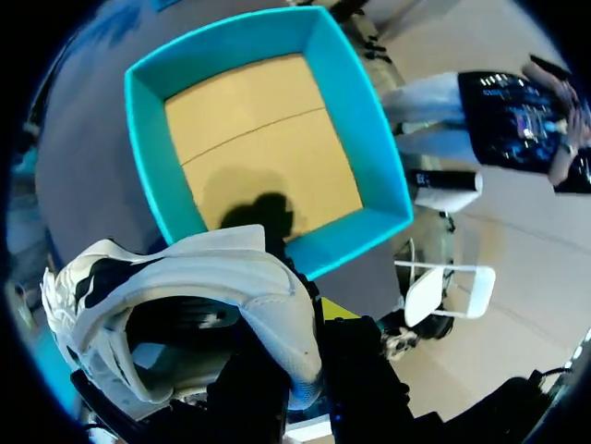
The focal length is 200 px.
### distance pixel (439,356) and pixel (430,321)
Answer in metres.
about 0.815 m

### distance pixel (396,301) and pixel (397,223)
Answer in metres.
about 0.330 m

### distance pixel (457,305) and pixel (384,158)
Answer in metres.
about 2.183 m

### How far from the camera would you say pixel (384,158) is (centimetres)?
about 24.9 cm

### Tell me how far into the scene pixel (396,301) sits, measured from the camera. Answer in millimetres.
about 479 mm

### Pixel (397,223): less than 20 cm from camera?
no

